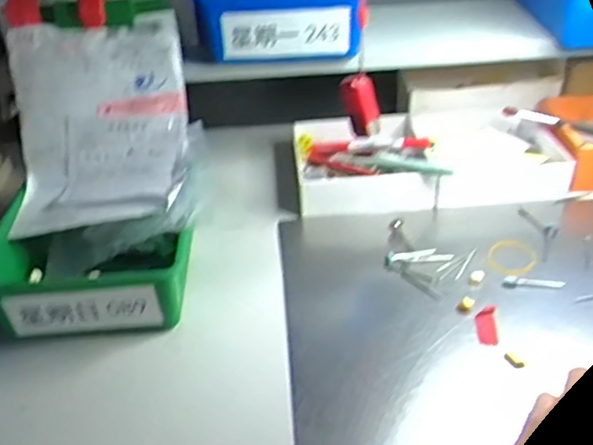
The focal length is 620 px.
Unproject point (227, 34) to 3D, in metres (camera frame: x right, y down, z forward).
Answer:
(-0.061, -0.165, 0.542)

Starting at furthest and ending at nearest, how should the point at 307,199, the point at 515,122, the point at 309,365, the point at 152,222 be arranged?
1. the point at 515,122
2. the point at 307,199
3. the point at 152,222
4. the point at 309,365

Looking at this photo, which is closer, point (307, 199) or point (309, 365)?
point (309, 365)

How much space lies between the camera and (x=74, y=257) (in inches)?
20.06

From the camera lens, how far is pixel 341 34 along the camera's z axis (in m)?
0.56

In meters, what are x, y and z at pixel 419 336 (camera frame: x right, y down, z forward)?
(0.093, 0.086, 0.467)

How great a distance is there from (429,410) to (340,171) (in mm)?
295

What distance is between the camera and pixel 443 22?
733 mm

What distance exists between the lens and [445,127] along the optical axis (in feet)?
2.21

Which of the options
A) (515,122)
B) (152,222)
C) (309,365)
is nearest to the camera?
(309,365)

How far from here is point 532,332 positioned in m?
0.46

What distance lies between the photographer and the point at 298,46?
55.6cm

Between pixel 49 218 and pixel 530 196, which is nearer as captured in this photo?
pixel 49 218

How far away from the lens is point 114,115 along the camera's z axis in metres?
0.55

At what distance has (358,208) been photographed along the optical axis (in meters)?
0.60

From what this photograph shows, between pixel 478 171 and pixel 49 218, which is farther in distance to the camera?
pixel 478 171

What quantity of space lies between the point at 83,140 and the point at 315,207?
0.726ft

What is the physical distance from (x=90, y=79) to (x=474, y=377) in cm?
40.2

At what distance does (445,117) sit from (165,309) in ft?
1.25

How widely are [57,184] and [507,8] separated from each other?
1.737 ft

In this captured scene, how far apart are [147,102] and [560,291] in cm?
38.3

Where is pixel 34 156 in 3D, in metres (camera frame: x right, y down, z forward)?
(-0.231, -0.058, 0.544)

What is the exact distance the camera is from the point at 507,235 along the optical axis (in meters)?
0.60
